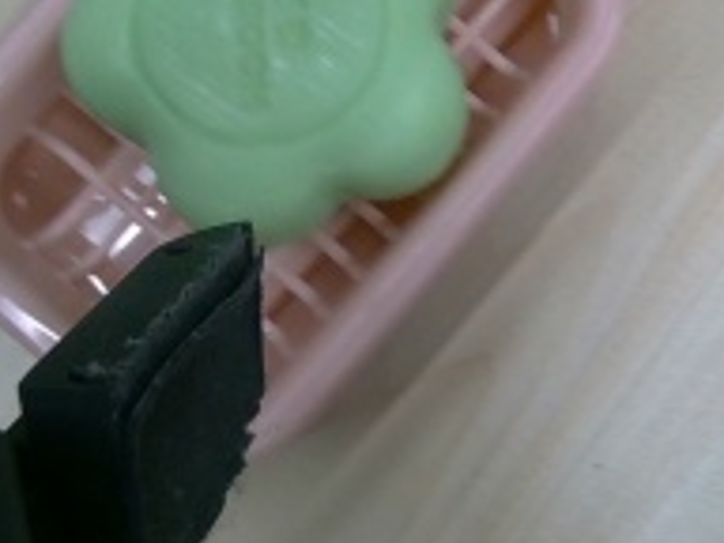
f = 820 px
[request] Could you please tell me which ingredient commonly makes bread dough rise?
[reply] Yeast
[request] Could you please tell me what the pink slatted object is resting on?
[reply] A pale, wood-grained surface
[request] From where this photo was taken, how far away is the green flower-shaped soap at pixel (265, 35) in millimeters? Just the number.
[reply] 124
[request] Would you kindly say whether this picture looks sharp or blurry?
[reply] Somewhat blurry
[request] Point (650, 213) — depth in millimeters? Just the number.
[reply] 169
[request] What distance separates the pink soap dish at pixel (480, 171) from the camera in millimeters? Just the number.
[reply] 141
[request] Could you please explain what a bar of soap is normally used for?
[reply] It is normally used with water for washing hands or the body.
